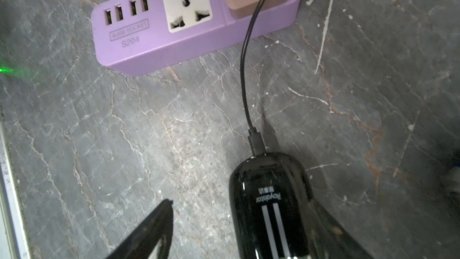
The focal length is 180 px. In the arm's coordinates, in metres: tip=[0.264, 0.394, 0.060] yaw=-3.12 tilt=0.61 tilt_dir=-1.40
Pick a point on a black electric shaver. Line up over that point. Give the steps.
Black electric shaver: at (268, 195)
Going straight down, the gripper lands at: (246, 195)
Error right in the image ≈ 0.013 m
Error up in the image ≈ 0.002 m
Image right, in the arm's axes = (cos(yaw), sin(yaw)) = (cos(-3.12), sin(-3.12)) = (-1.000, -0.022)
Image up, in the arm's axes = (-sin(yaw), cos(yaw)) = (0.022, -1.000)
Move = error right · image right + error up · image up = 0.013 · (-1.000, -0.022) + 0.002 · (0.022, -1.000) = (-0.013, -0.002) m
New position = tip + move = (0.264, 0.394) + (-0.013, -0.002) = (0.251, 0.392) m
Length of the move = √((-0.013)² + (-0.002)²) = 0.013 m
Lined up before the move (within 0.02 m)? 0.013 < 0.02, so yes
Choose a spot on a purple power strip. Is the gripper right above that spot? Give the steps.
Purple power strip: at (150, 50)
Going straight down, the gripper lands at: (246, 195)
Error right in the image ≈ -0.070 m
Error up in the image ≈ 0.093 m
Image right, in the arm's axes = (cos(yaw), sin(yaw)) = (cos(-3.12), sin(-3.12)) = (-1.000, -0.022)
Image up, in the arm's axes = (-sin(yaw), cos(yaw)) = (0.022, -1.000)
Move = error right · image right + error up · image up = -0.070 · (-1.000, -0.022) + 0.093 · (0.022, -1.000) = (0.072, -0.091) m
New position = tip + move = (0.264, 0.394) + (0.072, -0.091) = (0.336, 0.303) m
Length of the move = √(0.072² + (-0.091)²) = 0.116 m
Lined up (within 0.02 m)? 0.116 ≥ 0.02, so no
